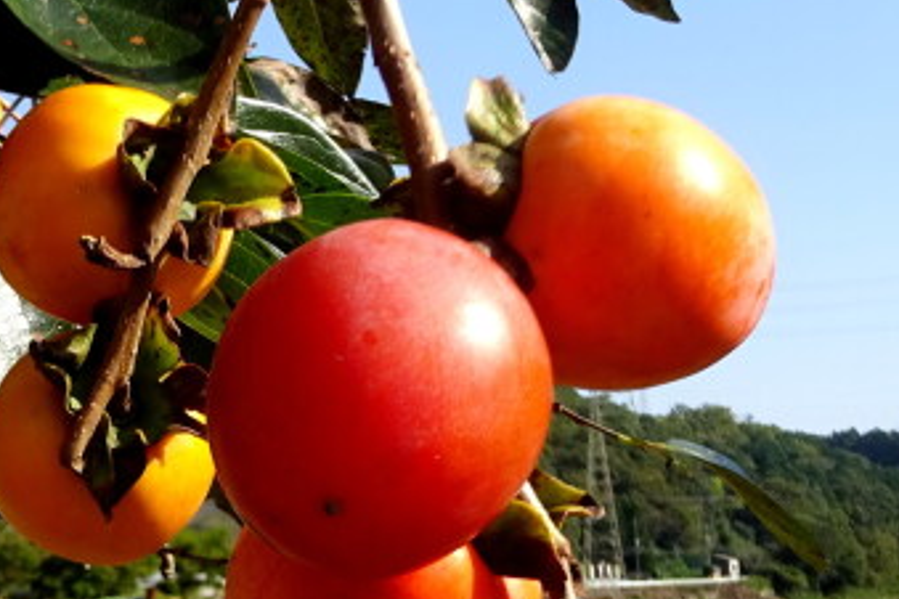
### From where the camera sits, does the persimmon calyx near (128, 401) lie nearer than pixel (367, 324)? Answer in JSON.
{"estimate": false}

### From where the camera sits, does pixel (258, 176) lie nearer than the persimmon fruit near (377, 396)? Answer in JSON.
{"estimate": false}

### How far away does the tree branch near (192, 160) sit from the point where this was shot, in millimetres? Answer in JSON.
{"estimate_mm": 445}

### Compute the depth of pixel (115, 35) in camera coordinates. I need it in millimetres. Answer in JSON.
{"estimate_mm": 508}

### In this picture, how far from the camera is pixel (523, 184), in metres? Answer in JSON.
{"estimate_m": 0.425}

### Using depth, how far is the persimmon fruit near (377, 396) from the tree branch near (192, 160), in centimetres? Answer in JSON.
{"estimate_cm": 8.2}

